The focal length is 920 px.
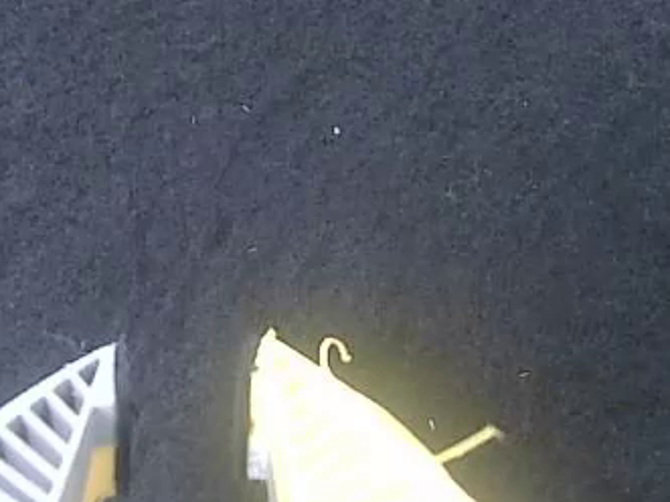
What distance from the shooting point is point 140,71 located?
19.1 cm

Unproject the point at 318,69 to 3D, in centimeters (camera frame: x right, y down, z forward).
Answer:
(-0.3, -3.8, 19.6)

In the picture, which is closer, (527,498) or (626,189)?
(527,498)

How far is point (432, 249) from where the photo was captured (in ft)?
0.60

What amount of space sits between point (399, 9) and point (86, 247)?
0.09m

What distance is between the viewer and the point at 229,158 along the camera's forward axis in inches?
7.30

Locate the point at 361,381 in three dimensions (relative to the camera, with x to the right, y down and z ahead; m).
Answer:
(0.005, 0.024, 0.171)

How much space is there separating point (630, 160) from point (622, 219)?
1.4 cm

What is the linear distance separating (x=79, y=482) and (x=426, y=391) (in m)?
0.08

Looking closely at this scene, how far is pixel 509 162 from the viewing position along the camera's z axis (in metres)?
0.19

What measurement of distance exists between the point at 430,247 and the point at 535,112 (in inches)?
1.55

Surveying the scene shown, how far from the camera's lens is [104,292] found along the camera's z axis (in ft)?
0.56

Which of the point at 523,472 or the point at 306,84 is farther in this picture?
the point at 306,84

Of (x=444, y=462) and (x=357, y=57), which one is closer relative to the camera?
(x=444, y=462)

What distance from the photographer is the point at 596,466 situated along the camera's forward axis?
0.17 m

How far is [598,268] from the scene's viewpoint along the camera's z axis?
0.611 feet

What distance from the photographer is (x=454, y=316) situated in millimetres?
179

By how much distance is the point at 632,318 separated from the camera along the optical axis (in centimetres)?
18.3

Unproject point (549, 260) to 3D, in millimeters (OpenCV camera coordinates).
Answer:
(41, 2, 186)

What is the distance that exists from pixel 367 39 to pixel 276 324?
6.8 cm

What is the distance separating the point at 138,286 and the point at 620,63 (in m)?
0.11
